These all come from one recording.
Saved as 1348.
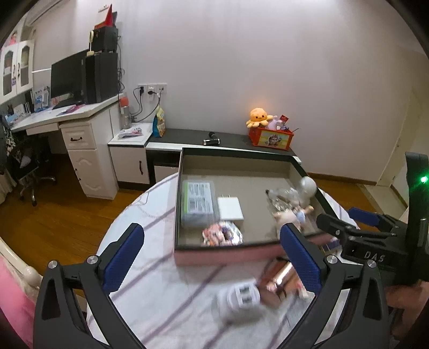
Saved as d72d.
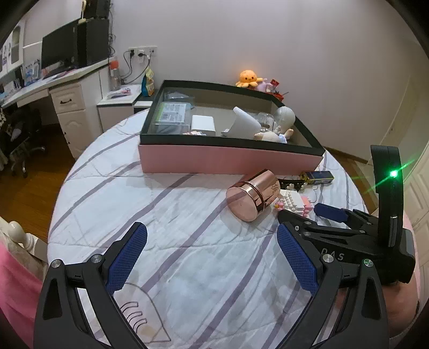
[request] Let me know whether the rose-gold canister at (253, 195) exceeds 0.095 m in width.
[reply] no
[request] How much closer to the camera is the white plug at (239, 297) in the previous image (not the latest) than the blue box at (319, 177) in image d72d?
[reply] 0.108 m
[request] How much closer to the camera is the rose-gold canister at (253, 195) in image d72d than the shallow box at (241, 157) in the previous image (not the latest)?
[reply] 0.219 m
